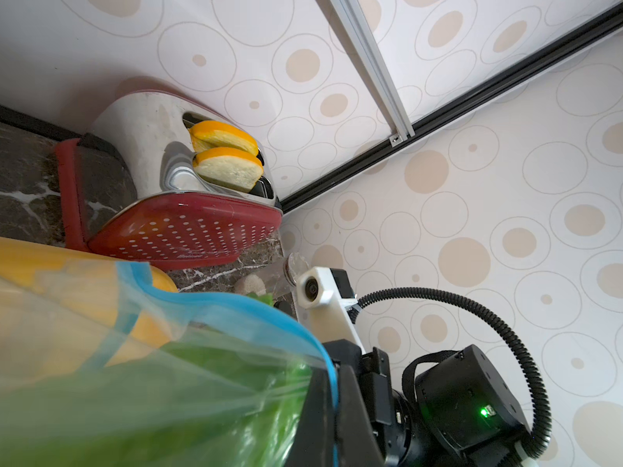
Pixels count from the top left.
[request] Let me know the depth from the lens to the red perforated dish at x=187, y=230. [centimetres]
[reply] 35.9 cm
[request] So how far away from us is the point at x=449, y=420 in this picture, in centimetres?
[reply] 19.0 cm
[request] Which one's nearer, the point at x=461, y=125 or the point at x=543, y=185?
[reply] The point at x=543, y=185
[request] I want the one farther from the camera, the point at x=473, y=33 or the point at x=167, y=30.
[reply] The point at x=473, y=33
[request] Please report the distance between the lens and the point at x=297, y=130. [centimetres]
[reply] 58.3 cm
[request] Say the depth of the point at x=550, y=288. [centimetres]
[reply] 47.6 cm
